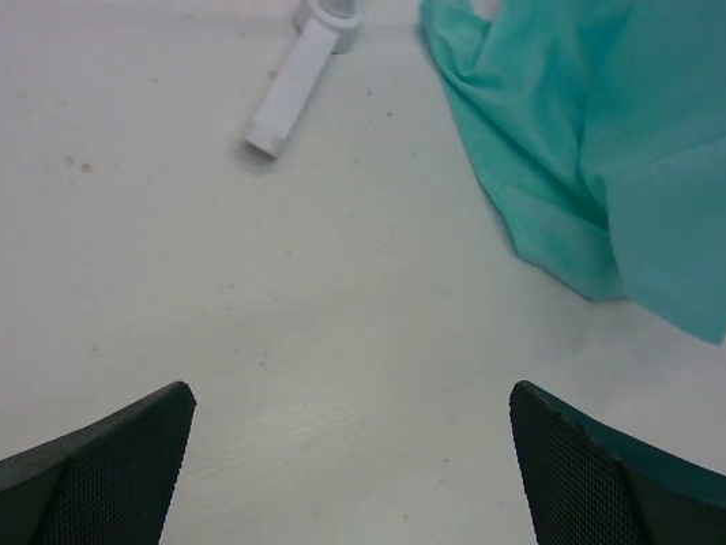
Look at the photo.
fingers to the white stand at (330, 23) how far
Answer in a sentence.
Answer:
I'd put it at 17.4 in.
